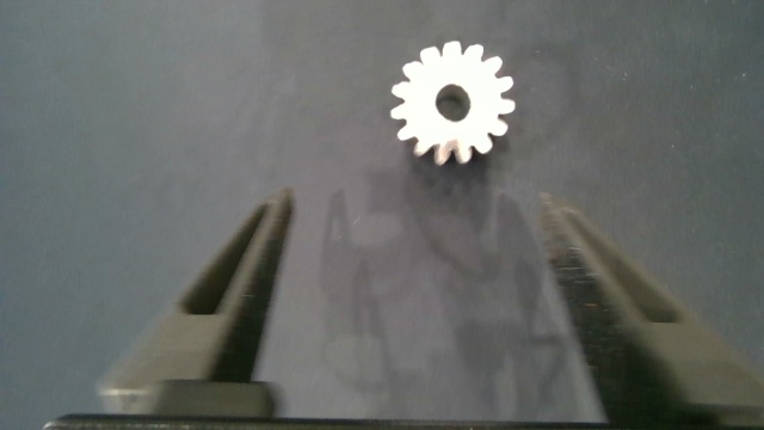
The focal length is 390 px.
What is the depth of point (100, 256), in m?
0.222
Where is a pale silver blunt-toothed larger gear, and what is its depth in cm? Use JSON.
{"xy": [451, 75], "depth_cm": 16.1}
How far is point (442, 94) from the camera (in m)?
0.168
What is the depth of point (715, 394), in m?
0.064
